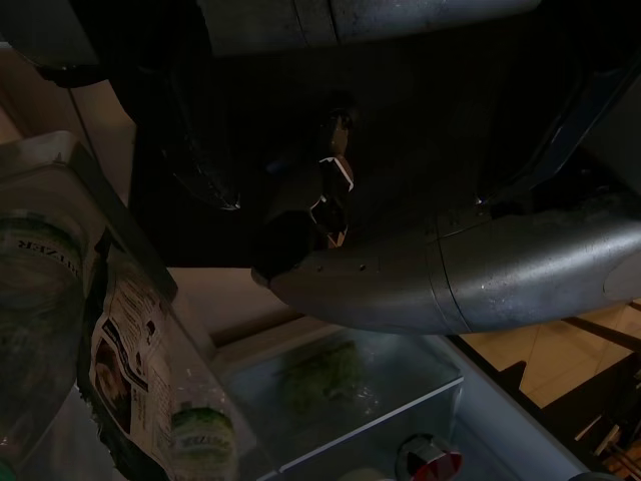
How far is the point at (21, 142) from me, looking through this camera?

251 mm

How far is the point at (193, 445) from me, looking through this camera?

325 mm

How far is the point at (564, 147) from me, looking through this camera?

80 mm

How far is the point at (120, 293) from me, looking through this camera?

257 mm

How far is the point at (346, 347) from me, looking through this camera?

816 mm

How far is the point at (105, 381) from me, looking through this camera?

199 mm

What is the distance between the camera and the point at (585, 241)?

226 mm

